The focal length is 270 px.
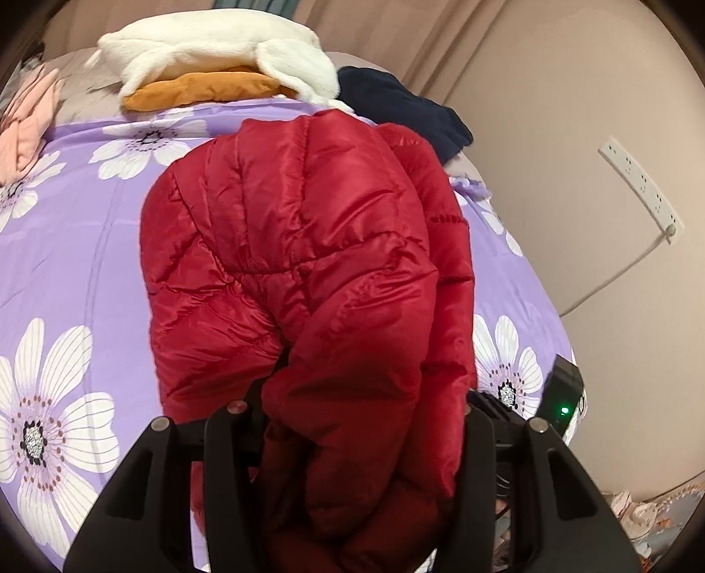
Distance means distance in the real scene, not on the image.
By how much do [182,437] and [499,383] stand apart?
366 millimetres

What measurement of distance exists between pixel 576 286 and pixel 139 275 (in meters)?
1.120

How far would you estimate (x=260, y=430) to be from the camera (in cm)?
7.2

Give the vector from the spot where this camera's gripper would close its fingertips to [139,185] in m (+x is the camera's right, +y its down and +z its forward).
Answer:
(-0.309, -0.183, 0.148)

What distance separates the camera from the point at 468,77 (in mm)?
1026

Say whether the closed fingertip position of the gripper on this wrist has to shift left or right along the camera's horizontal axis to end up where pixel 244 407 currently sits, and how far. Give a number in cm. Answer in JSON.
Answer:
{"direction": "left", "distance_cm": 3.5}

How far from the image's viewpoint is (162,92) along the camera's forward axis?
11.09 inches

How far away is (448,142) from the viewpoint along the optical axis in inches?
19.85

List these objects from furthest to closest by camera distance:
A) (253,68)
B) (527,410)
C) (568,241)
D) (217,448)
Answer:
(568,241) > (253,68) > (527,410) > (217,448)

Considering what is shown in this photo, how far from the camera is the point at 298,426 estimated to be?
2.65 inches

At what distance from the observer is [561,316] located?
2.522 ft

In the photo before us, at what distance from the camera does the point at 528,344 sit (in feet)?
1.254

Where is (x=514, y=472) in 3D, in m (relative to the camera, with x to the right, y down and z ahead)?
(0.053, 0.060, 0.061)

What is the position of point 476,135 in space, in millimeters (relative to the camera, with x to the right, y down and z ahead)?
(599, -743, 1063)

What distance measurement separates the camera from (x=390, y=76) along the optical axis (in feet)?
1.589

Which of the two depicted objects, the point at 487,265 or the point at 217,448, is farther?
the point at 487,265

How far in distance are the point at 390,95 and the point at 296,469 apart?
63.1cm

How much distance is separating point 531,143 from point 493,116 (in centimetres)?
26.9

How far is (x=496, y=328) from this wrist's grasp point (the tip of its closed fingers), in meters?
0.331

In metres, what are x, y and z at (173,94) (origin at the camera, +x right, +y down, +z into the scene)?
(-0.312, -0.336, 0.297)

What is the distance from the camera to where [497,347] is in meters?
0.352

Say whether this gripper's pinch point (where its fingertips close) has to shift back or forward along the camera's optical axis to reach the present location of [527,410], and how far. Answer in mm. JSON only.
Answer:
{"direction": "forward", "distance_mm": 174}

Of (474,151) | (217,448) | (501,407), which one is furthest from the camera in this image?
(474,151)

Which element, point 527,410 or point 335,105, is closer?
point 527,410

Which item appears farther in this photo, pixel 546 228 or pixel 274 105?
pixel 546 228

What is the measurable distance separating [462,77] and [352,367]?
1.648 m

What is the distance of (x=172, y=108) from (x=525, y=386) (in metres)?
0.748
